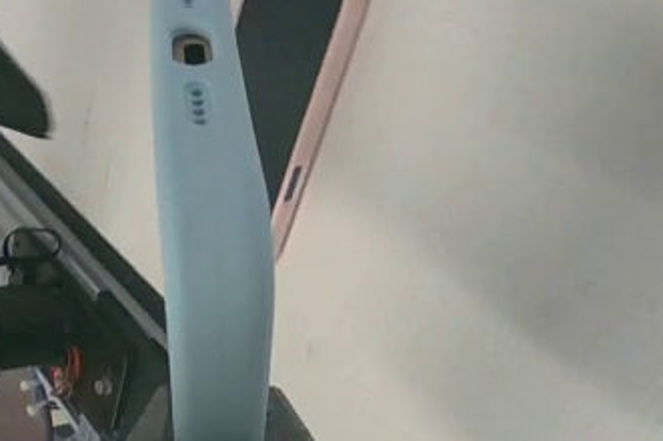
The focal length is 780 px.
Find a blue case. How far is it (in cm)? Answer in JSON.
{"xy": [213, 199], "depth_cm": 9.1}
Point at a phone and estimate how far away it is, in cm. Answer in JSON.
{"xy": [301, 15], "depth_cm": 35.2}
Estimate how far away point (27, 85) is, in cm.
22.0
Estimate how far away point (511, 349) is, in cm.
29.8
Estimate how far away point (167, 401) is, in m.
0.133
